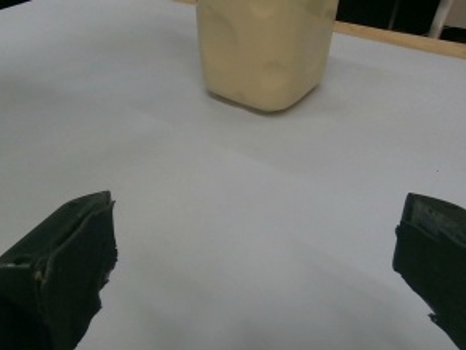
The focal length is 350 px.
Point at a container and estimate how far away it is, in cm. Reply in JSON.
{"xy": [264, 36], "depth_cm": 22.2}
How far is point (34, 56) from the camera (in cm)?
37.1
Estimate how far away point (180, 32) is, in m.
0.402
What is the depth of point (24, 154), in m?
0.244
